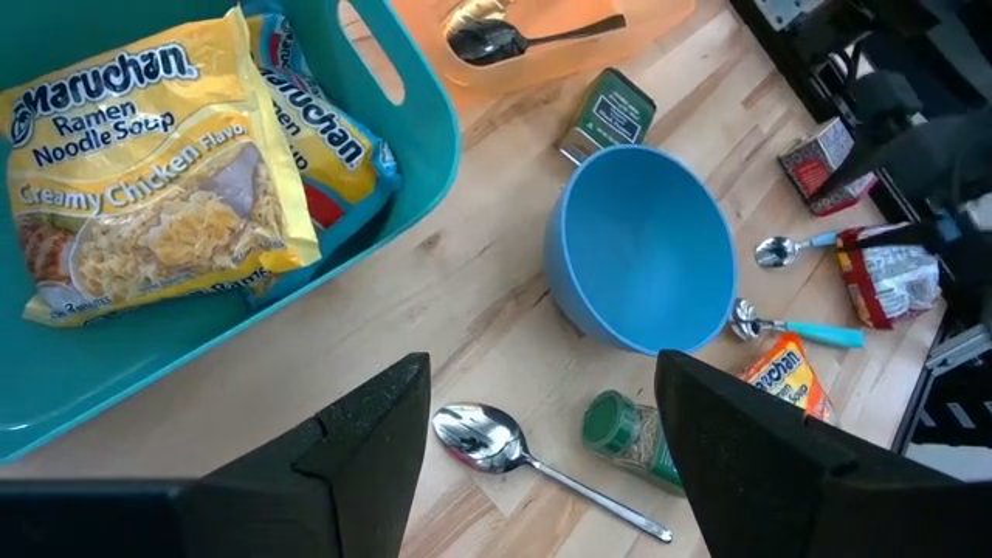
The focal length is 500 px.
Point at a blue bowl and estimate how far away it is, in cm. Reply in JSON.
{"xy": [639, 247], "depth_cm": 41.0}
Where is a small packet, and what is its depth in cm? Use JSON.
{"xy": [780, 374], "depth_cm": 41.8}
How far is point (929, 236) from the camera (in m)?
0.39
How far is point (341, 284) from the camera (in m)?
0.32
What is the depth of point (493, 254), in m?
0.37
